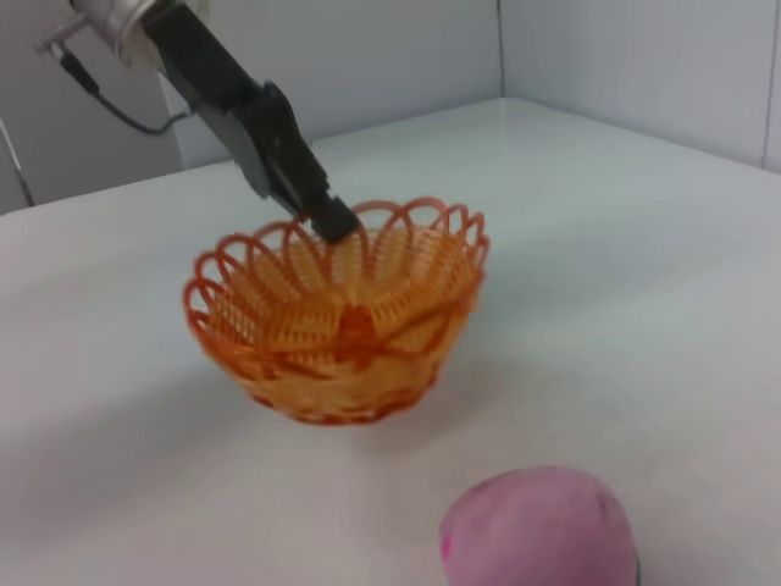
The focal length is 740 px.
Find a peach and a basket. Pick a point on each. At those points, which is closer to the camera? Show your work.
Peach: at (539, 531), depth ≈ 21.5 cm
Basket: at (341, 318), depth ≈ 39.1 cm
Comparison: 21.5 < 39.1
Answer: peach
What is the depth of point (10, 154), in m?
1.01
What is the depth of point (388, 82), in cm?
81.9
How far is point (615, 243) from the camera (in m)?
0.49
